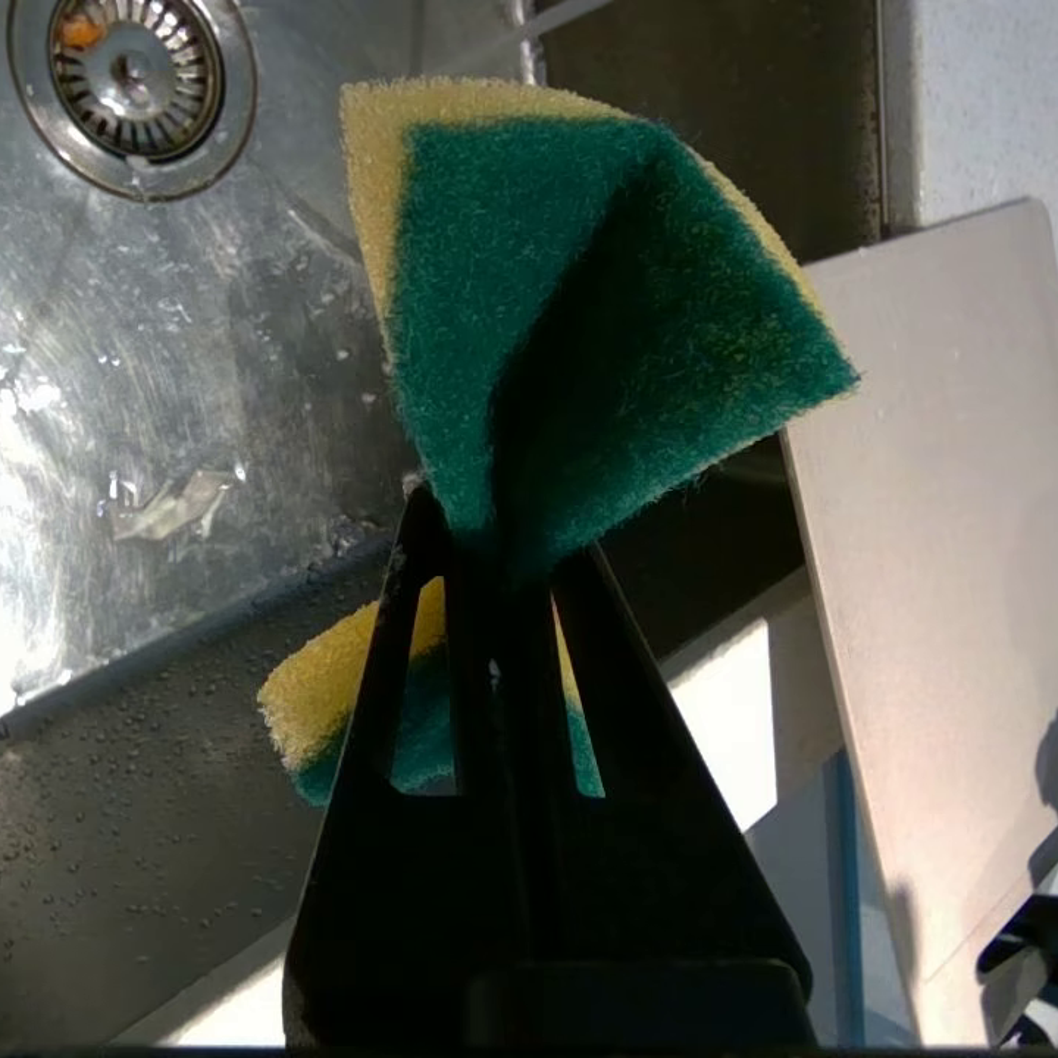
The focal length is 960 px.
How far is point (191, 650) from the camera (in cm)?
48.8
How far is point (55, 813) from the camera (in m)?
0.39
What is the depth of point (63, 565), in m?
0.45
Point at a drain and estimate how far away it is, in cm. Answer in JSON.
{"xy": [138, 78], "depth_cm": 44.1}
